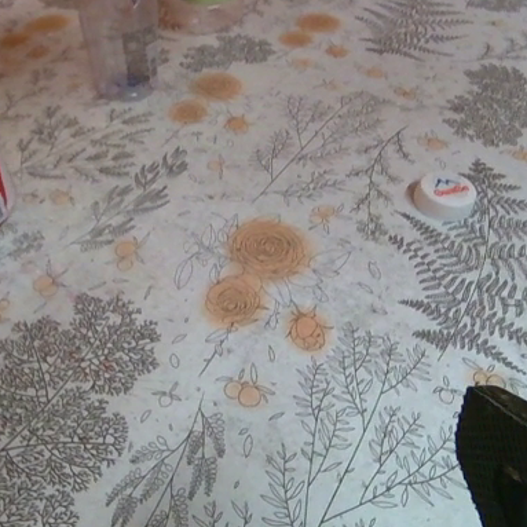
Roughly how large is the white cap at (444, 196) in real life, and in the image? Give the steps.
Physical span: about 3.2 cm
Edge pixels: (415, 187), (472, 206)
Span in the image = sqrt((472 - 415)^2 + (206 - 187)^2) = 60 px
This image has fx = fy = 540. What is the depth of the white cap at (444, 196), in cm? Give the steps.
Distance from the camera = focal length * physical span / span in the image = 540 * 3.2 / 60 = 28.8 cm
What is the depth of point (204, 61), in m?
0.446
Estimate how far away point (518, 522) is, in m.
0.079
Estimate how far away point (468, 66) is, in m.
0.430
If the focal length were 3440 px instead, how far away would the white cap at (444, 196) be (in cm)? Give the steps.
Distance from the camera = focal length * physical span / span in the image = 3440 * 3.2 / 60 = 183.5 cm
